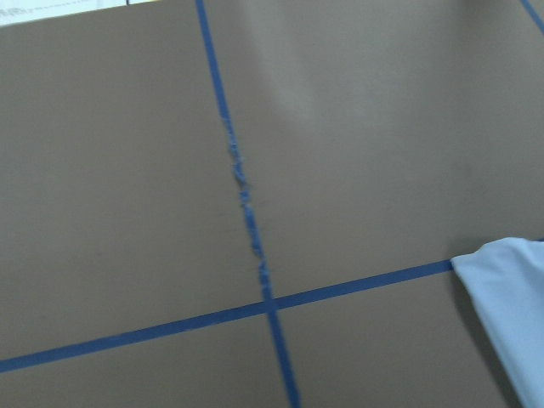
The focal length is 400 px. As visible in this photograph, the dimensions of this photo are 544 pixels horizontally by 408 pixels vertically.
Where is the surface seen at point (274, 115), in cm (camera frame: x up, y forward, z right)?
(9.7, 42.2, 0.2)

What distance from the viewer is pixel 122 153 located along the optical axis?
0.403m

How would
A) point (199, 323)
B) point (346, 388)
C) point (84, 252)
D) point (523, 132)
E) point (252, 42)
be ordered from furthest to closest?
point (252, 42), point (523, 132), point (84, 252), point (199, 323), point (346, 388)

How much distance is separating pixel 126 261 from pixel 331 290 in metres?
0.185

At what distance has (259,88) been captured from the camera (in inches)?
17.19

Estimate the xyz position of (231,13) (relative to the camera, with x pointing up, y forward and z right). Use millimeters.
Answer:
(237, 485, -50)

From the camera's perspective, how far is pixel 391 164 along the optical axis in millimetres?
396

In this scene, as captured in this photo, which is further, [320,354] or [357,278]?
[357,278]

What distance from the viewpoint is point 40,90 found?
17.19 inches

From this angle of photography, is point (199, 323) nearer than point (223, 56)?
Yes

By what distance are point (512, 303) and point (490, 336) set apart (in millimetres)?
36

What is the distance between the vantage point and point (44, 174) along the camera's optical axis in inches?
15.46

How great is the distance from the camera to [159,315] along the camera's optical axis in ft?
1.103

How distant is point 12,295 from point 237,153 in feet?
0.787

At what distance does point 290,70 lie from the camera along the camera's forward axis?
44.8 cm

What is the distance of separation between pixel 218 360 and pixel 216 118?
0.791 ft

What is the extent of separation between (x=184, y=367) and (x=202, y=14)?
401 millimetres

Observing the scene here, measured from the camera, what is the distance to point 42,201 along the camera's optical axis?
381 millimetres

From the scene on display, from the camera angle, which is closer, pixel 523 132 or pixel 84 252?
pixel 84 252

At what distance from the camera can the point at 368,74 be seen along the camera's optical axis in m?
0.445

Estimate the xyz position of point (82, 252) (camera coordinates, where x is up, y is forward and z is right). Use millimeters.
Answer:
(-42, 359, -172)

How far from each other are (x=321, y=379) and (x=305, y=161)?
0.201 m

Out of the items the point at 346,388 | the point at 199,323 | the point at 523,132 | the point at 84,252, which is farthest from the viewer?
the point at 523,132
